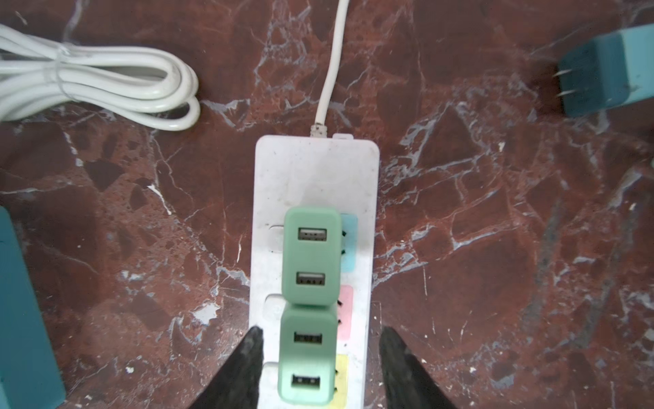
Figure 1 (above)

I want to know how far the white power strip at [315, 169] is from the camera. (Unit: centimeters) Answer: 14.4 centimetres
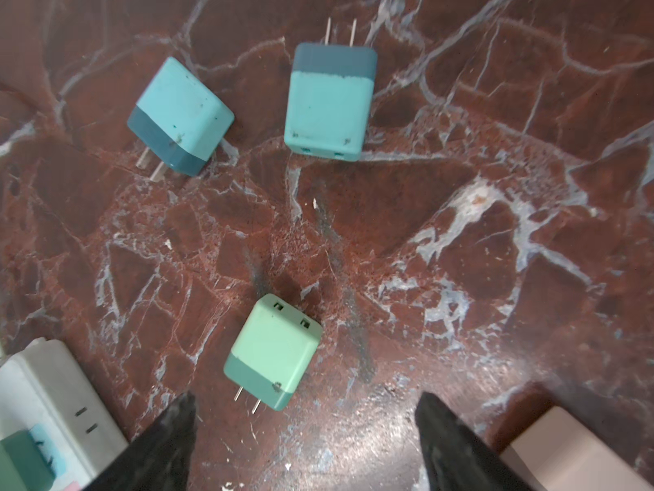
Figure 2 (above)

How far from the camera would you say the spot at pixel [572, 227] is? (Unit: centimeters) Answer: 15.5 centimetres
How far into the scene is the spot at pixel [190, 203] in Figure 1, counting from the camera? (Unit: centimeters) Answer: 17.9 centimetres
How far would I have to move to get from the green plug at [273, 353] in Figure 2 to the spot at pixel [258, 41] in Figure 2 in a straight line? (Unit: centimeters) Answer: 17.0 centimetres
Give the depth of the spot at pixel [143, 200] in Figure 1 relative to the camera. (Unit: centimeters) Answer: 18.1 centimetres
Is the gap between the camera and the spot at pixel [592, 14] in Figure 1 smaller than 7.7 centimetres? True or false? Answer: False
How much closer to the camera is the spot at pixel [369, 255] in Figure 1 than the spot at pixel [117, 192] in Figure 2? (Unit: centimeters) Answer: 3.4 centimetres
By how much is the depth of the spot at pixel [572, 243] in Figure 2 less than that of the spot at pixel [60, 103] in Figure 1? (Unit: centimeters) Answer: 2.6 centimetres
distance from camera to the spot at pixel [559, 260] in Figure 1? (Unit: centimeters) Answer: 17.1 centimetres
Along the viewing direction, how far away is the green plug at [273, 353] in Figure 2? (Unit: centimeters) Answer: 14.8 centimetres
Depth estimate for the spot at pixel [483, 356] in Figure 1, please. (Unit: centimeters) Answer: 17.5 centimetres
